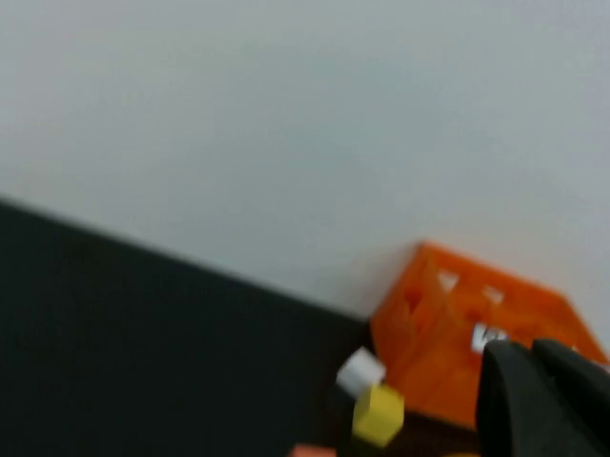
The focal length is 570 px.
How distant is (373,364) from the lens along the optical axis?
614mm

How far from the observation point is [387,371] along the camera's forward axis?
63.4 cm

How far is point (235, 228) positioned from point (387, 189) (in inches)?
6.86

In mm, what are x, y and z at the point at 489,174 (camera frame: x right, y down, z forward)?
(201, -67, 619)

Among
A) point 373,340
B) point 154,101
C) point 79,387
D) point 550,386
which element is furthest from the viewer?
point 373,340

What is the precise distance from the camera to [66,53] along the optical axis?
0.543m

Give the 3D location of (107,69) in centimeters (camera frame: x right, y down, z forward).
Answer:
(-18.5, -16.0, 55.1)

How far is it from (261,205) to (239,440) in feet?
0.826

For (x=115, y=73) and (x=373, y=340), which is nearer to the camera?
(x=115, y=73)

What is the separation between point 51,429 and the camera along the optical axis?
0.426 meters

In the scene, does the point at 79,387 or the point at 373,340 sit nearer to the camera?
the point at 79,387

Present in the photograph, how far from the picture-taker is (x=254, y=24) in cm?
53.3

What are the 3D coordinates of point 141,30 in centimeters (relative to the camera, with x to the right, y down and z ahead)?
(-14.7, -19.0, 53.4)

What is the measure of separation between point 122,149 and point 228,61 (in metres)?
0.145

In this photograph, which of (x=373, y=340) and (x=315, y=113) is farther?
(x=373, y=340)

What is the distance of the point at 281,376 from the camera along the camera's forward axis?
1.897 ft

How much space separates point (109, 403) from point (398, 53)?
1.325 ft

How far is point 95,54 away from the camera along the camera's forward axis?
1.784 ft

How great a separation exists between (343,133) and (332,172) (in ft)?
0.148

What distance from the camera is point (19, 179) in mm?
609

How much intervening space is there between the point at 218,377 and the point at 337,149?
25.9 centimetres

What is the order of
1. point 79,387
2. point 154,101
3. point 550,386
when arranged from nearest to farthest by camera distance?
point 550,386
point 79,387
point 154,101

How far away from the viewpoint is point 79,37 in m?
0.536
